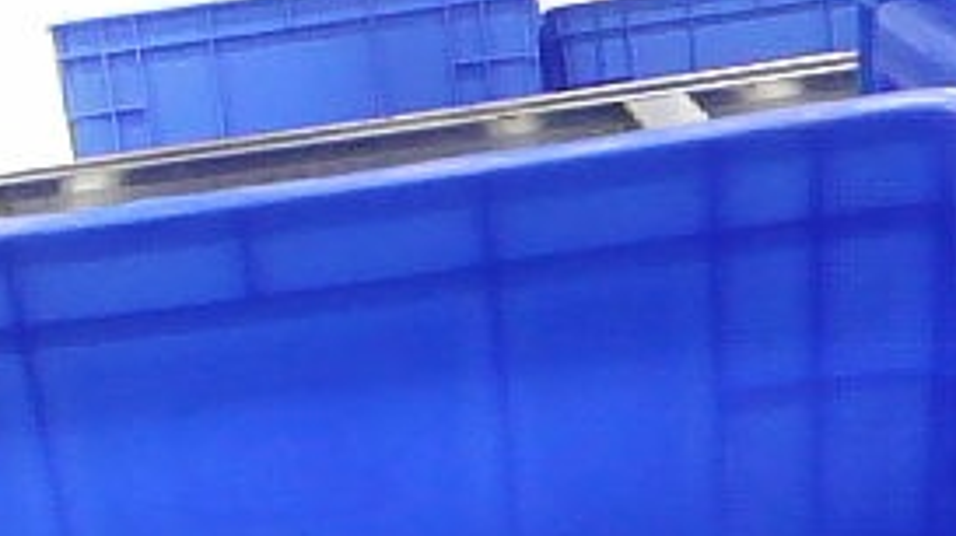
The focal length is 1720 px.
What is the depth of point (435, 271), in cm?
50.1
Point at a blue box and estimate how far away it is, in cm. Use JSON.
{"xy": [432, 40], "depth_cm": 154.3}
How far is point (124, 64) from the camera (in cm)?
155.7
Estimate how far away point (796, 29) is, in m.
1.860
